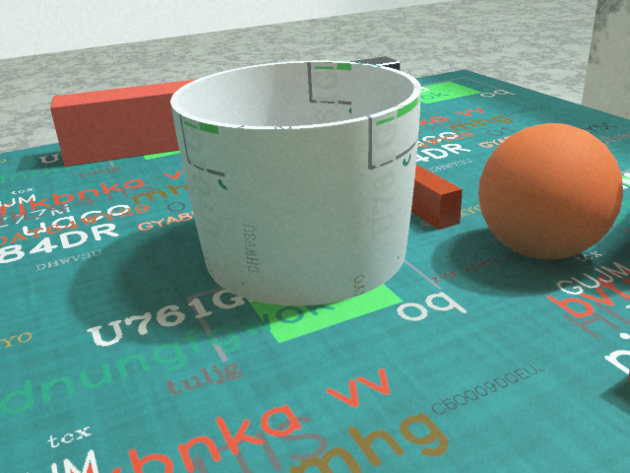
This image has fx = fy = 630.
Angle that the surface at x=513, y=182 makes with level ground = 63 deg
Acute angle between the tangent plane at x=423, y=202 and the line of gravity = 0 deg
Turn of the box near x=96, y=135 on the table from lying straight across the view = 17 deg
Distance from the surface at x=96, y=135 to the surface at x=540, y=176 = 322 mm
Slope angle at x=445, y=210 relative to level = 90 deg
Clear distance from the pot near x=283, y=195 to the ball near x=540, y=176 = 33 mm
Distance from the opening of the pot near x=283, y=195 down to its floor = 82 mm
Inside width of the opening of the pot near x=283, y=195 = 111 mm
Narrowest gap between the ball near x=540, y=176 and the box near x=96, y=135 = 234 mm
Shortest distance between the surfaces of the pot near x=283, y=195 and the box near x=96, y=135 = 129 mm
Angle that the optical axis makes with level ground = 28 deg
